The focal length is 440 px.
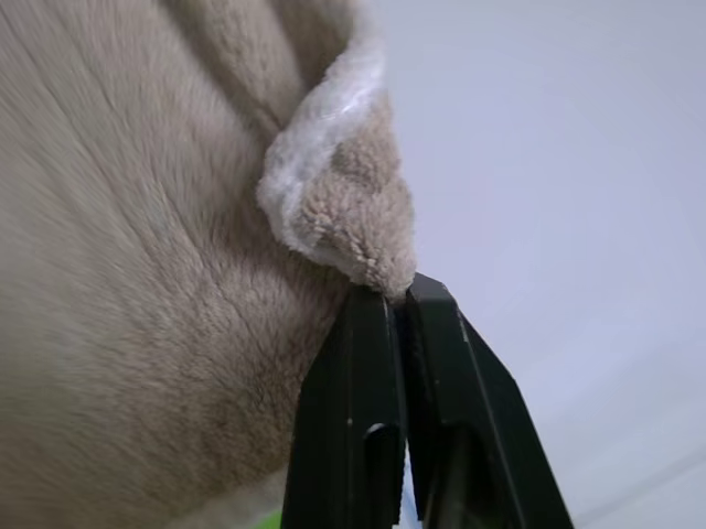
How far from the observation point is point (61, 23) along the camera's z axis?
0.081m

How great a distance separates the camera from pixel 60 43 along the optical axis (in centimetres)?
8.2

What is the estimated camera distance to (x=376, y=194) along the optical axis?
7.7 cm

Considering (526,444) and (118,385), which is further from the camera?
(118,385)

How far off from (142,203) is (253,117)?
28 millimetres

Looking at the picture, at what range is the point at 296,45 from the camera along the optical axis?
8.5 centimetres

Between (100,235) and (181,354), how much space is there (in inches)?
1.14

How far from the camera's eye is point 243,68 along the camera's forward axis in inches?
3.44

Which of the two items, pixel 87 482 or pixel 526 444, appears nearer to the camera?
pixel 526 444

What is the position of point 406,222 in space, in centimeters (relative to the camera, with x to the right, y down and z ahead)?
(1.1, -0.8, 8.1)

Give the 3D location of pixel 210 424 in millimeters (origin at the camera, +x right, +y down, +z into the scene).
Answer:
(-28, 33, 89)

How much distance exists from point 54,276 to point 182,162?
3.4 cm

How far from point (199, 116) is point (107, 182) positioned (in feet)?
0.075

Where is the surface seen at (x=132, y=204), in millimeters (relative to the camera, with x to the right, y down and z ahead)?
(-44, -12, 88)

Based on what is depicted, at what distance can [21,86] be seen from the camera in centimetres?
8.5

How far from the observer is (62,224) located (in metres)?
0.086

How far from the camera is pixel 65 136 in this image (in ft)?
0.283

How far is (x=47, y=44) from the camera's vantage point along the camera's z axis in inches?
3.23

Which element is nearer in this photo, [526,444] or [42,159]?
[526,444]

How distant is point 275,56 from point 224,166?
0.079 feet
